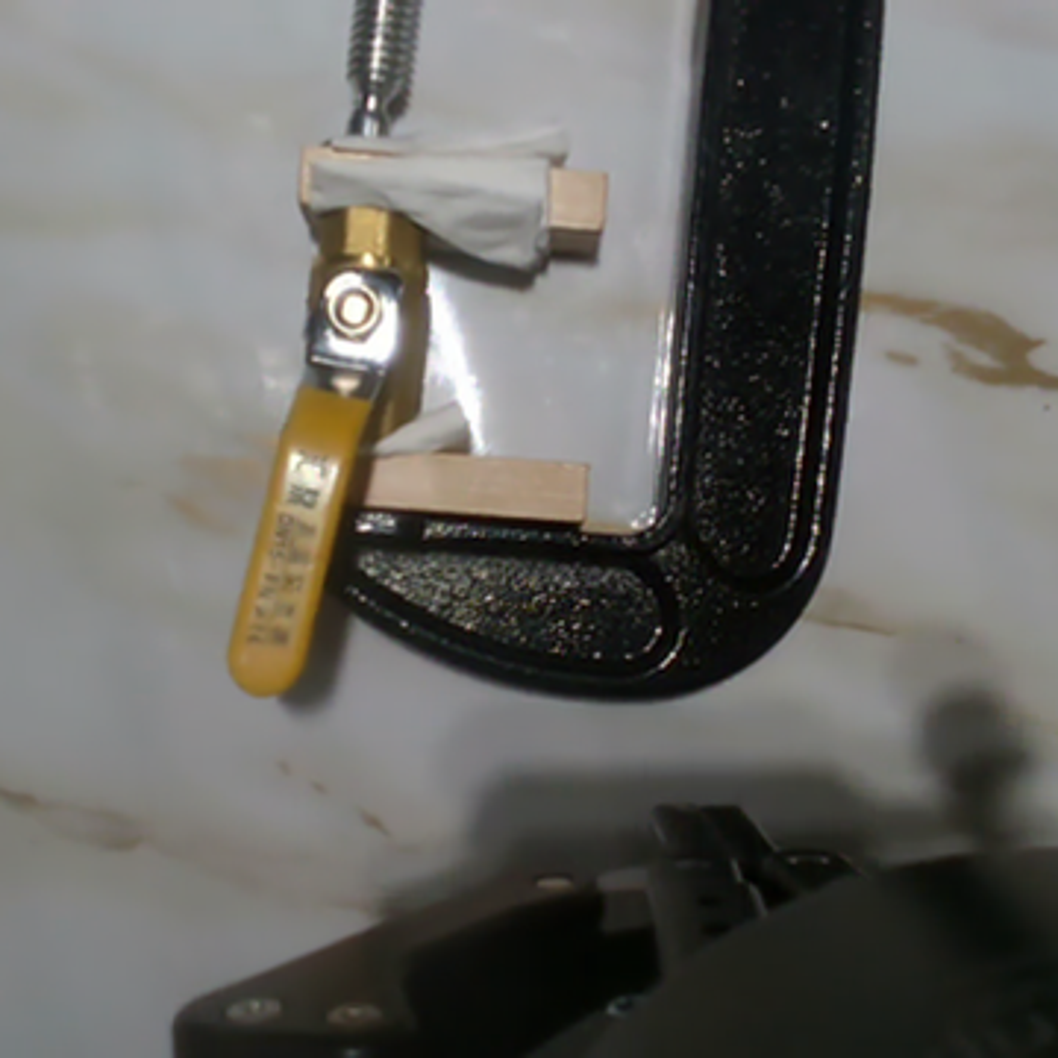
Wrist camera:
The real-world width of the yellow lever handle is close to 16 mm.
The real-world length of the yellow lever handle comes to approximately 68 mm.
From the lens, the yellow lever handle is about 284 mm away.
